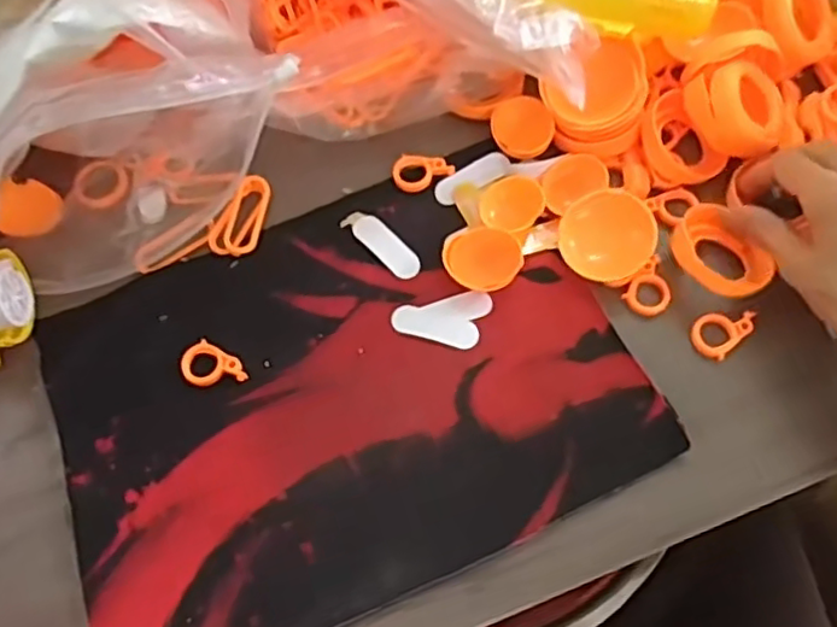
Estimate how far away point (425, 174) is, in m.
0.452
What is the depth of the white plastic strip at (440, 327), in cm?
41.3
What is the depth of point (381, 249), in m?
0.436
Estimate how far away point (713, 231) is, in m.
0.401
